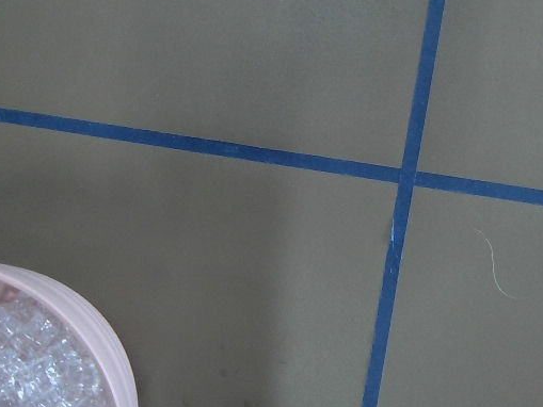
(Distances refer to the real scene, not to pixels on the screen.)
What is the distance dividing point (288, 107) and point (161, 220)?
118mm

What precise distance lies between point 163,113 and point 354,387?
0.757 ft

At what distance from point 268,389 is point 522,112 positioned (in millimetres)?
255

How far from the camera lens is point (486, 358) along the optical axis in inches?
13.16

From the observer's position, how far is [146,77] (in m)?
0.343

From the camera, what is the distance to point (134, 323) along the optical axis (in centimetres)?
35.2

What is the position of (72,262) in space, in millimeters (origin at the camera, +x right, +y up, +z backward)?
(-141, -42, -353)

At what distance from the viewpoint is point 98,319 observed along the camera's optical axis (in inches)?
11.62

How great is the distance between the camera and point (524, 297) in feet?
1.084

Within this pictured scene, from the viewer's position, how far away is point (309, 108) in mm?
335

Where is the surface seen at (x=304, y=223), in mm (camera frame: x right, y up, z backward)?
(23, -14, -339)

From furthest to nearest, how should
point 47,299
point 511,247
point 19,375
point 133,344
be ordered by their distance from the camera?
point 133,344, point 511,247, point 19,375, point 47,299

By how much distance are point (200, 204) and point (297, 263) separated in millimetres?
79

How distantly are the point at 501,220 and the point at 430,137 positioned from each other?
0.073 meters

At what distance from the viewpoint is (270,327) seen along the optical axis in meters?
0.345

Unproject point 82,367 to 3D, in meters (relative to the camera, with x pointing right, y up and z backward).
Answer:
(-0.116, -0.101, -0.309)

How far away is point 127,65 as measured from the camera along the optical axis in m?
0.344

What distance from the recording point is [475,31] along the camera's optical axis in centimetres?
32.4

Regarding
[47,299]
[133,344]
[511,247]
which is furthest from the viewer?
[133,344]

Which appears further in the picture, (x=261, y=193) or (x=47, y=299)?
(x=261, y=193)

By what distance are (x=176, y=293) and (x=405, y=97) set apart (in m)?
0.208

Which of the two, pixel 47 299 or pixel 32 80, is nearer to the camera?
pixel 47 299
